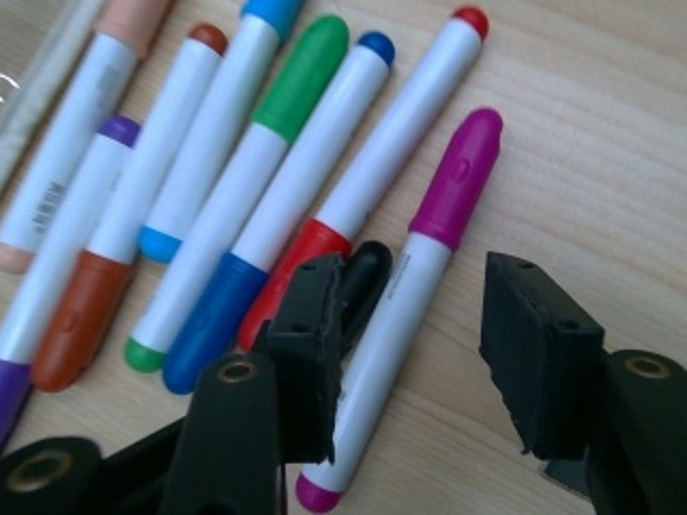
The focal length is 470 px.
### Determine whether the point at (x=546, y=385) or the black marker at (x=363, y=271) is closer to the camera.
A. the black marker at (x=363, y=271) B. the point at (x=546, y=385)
B

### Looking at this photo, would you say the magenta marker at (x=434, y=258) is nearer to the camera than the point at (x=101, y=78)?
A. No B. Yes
B

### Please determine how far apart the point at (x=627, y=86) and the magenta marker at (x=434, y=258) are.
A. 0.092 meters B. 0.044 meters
A

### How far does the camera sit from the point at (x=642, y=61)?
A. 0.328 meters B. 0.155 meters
B

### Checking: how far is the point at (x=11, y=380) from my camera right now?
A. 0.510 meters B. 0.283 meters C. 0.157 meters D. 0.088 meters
C

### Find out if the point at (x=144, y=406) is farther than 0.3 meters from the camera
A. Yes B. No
B

